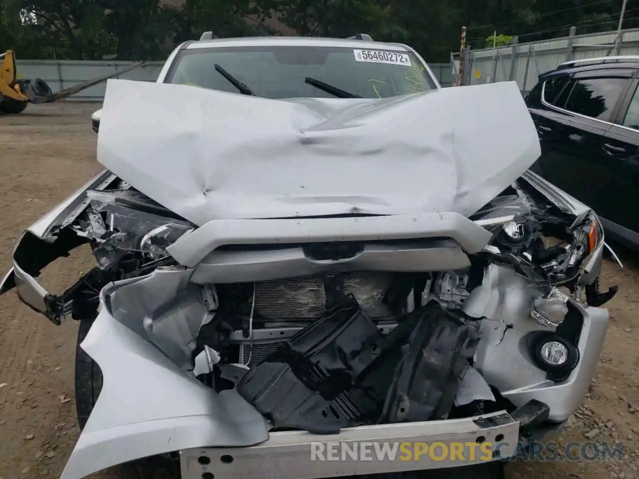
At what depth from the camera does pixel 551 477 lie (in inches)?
89.9

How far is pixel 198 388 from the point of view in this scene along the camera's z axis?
5.47ft

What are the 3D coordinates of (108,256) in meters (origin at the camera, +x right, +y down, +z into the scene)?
(-0.81, 0.06, 2.07)

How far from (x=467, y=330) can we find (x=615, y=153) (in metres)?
3.22

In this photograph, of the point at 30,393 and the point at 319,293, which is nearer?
the point at 319,293

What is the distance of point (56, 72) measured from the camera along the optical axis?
21.1 meters

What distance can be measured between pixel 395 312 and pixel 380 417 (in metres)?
0.52

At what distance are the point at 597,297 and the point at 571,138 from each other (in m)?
3.01

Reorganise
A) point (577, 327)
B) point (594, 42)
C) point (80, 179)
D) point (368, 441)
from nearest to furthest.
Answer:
point (368, 441), point (577, 327), point (80, 179), point (594, 42)

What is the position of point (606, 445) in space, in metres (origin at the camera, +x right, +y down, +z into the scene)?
(1.32, 0.95, 2.48)

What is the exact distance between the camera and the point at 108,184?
2.52m

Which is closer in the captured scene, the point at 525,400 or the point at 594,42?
the point at 525,400

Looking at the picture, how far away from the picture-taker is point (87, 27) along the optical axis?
22562mm

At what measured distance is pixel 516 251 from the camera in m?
2.20

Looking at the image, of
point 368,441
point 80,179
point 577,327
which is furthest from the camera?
point 80,179

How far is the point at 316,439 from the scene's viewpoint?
5.25 ft

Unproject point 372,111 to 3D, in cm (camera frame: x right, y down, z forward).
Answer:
(25, -59, 249)

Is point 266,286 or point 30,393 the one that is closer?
point 266,286

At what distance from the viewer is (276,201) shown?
1937mm

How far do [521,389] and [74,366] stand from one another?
2.39 meters

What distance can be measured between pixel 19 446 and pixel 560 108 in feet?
16.9

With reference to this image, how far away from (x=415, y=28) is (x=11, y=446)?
24779 mm

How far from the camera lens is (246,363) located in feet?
6.90
